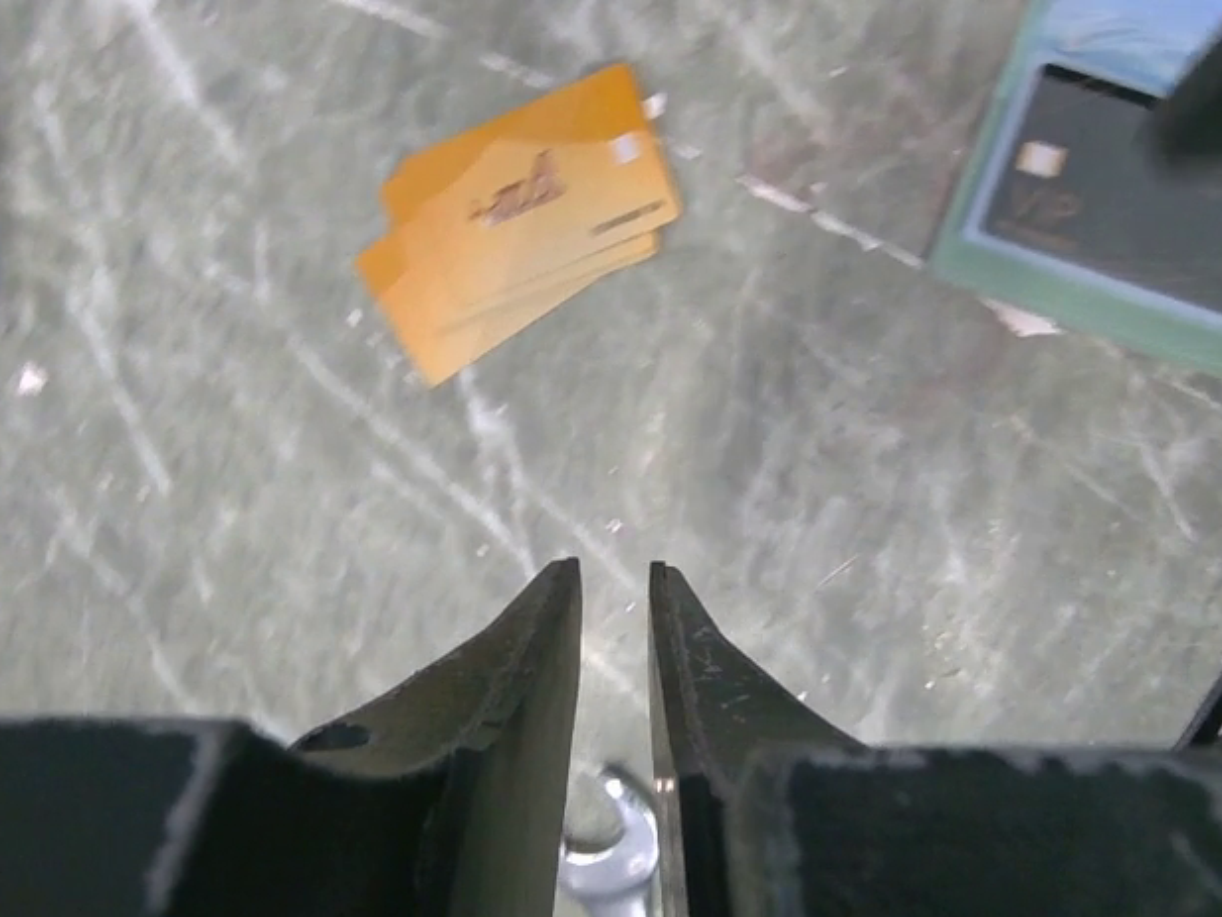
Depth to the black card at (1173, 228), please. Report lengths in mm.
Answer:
about 265 mm
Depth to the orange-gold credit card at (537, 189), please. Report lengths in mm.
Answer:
about 289 mm
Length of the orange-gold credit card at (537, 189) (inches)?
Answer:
about 3.7 in
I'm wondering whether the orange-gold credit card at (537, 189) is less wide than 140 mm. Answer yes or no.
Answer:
yes
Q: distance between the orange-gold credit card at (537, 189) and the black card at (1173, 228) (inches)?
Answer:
about 8.0 in
